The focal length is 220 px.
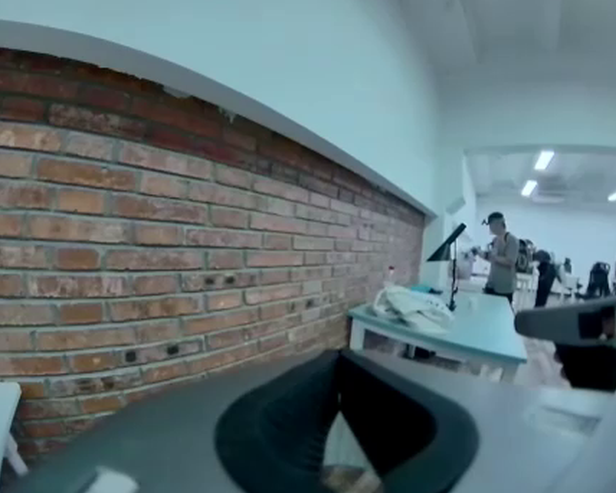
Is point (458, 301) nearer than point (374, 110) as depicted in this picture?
No

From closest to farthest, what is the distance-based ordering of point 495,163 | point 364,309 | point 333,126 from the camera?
1. point 333,126
2. point 364,309
3. point 495,163

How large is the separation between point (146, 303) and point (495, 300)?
1937mm

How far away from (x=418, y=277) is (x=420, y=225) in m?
0.51

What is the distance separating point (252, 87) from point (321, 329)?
0.91m

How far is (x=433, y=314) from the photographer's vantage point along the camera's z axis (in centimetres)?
81.7

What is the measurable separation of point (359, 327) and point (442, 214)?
1.47 metres

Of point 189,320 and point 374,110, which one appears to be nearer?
point 189,320

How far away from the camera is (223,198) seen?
1.921 feet

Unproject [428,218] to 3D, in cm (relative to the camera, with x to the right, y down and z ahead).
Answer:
(116.6, -27.8, 190.8)

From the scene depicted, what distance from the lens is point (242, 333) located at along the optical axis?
2.152 ft

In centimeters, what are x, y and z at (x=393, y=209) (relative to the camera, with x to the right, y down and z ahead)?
(57.0, -24.9, 136.6)

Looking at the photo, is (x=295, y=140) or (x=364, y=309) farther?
(x=364, y=309)

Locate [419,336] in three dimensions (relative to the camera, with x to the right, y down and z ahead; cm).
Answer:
(46.2, 38.3, 79.9)

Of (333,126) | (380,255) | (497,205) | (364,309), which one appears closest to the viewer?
(333,126)

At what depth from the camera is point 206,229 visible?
560 mm

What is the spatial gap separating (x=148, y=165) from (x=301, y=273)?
0.59 metres

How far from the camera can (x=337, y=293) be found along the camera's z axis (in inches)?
39.18

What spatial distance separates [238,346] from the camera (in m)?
0.65

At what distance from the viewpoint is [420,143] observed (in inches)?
52.40

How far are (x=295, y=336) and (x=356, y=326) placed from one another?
1.261 ft

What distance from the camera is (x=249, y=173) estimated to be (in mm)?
634

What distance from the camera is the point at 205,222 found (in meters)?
0.56
